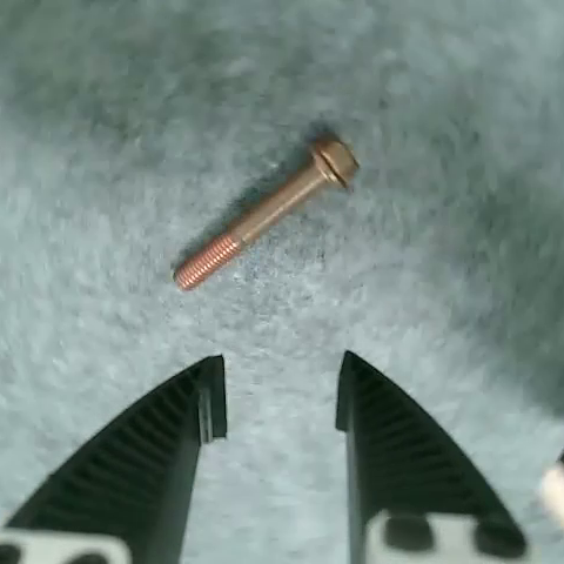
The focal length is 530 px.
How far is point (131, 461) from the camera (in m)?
0.095
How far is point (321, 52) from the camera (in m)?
0.167
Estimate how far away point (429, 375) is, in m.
0.214
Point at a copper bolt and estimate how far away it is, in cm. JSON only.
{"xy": [334, 163], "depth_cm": 17.3}
